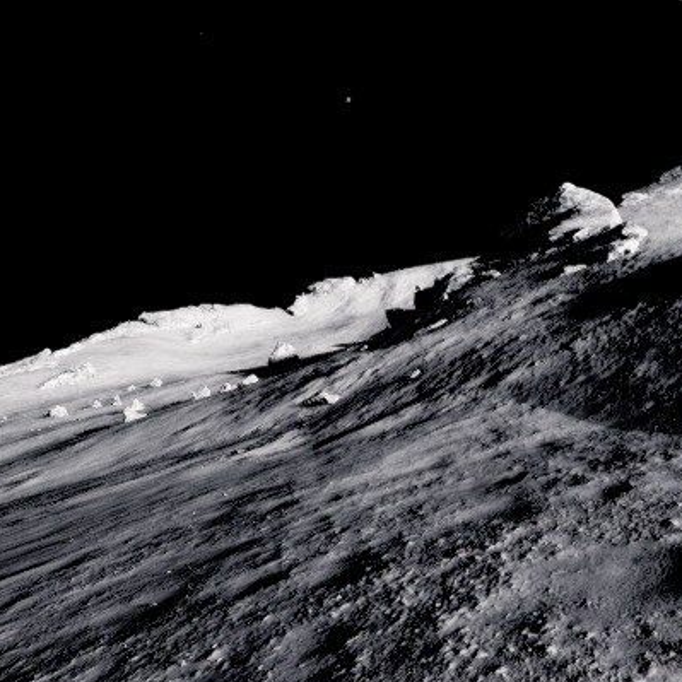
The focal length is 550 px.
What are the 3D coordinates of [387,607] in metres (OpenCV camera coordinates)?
(0.40, 2.12, 4.58)

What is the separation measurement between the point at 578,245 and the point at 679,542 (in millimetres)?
51590

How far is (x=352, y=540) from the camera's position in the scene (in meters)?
6.82

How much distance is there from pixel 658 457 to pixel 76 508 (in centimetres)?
1507

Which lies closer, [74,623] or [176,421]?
[74,623]

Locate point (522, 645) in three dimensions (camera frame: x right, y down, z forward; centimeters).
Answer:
(115, 189, 348)

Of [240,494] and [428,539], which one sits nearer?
[428,539]

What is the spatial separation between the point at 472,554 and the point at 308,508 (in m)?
4.49

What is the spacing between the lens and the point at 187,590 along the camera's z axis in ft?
21.7

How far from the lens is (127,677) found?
469cm

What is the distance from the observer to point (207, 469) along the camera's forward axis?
18525 mm

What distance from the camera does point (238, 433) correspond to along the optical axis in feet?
89.6

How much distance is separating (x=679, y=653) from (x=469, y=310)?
132 ft

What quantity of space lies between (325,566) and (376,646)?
85.0 inches

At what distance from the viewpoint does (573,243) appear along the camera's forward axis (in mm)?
52021

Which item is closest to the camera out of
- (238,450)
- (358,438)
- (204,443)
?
(358,438)

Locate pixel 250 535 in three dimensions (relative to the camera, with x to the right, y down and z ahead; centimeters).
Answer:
(-126, 283, 854)

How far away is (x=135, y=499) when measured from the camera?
15.3 metres

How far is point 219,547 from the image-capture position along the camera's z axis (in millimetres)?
8301

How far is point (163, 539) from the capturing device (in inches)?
382

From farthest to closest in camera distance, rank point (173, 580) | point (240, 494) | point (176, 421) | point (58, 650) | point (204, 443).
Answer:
point (176, 421) → point (204, 443) → point (240, 494) → point (173, 580) → point (58, 650)

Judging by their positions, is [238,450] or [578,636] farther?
[238,450]

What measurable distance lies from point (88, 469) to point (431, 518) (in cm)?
2670
